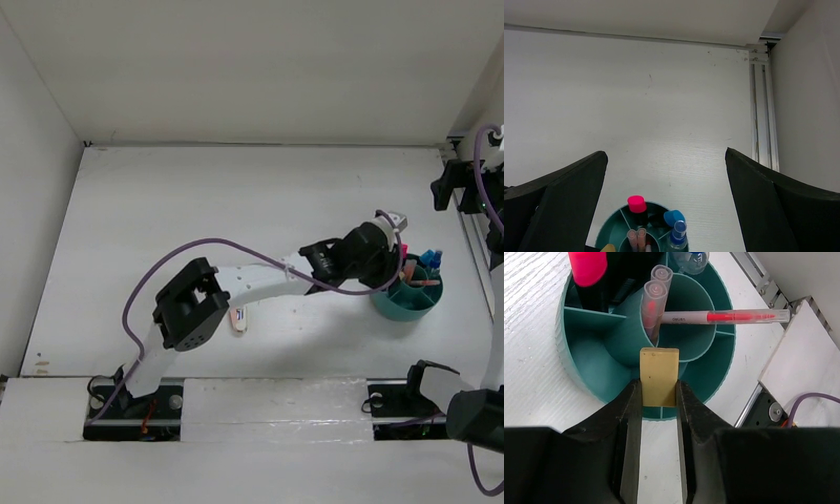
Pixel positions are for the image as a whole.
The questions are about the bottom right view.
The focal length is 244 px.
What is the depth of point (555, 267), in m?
0.24
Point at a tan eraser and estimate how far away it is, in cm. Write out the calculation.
Location: (660, 373)
Edges: (659, 348), (659, 406)
Size in the image = 406 − 348 = 58 px
Physical size ≈ 3.5 cm
Distance from the camera = focal length × physical size ÷ size in the image = 244 × 3.5 ÷ 58 = 14.7 cm
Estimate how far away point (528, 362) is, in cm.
22.4
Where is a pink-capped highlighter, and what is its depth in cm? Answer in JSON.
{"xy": [587, 252], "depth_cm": 13.1}
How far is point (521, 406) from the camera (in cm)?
21.9
